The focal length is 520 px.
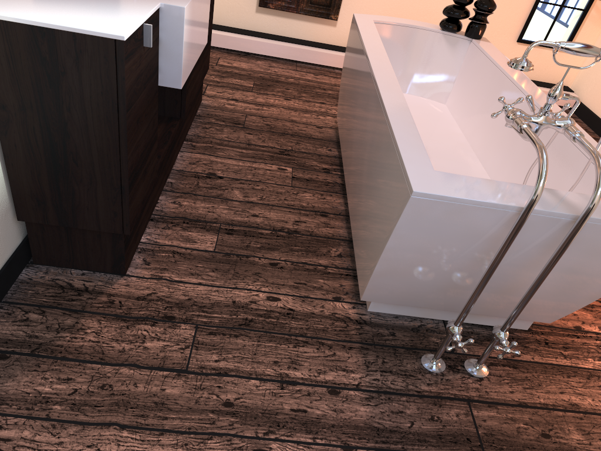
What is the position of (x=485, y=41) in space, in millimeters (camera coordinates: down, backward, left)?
(-1183, -3003, -1069)

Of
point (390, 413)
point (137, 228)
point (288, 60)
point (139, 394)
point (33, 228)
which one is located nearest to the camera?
point (139, 394)

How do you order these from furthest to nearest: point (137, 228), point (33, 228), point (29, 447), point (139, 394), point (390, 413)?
point (137, 228), point (33, 228), point (390, 413), point (139, 394), point (29, 447)

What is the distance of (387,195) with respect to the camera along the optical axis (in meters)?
1.60

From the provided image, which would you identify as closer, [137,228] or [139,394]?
[139,394]

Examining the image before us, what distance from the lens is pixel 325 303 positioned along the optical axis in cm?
196

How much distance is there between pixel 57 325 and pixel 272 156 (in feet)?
5.05

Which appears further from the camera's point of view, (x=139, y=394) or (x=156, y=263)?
(x=156, y=263)

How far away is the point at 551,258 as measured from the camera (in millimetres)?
1458

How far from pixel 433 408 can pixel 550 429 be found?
1.27ft

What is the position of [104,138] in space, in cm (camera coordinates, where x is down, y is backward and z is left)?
(-31, -150, 57)

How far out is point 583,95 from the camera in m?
4.45

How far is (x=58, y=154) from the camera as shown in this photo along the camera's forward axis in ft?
5.05

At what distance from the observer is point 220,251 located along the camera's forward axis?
6.89 feet

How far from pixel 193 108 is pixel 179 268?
1.37 m

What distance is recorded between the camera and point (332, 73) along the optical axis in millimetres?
4249

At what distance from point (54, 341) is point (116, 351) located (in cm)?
19

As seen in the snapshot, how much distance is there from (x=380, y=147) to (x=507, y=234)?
0.55m

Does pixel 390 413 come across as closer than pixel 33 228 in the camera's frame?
Yes

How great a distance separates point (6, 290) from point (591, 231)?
1.81m

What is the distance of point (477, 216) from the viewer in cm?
140

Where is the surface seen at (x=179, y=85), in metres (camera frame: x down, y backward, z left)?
(-0.56, -1.82, 0.42)

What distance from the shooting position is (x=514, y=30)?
14.3ft
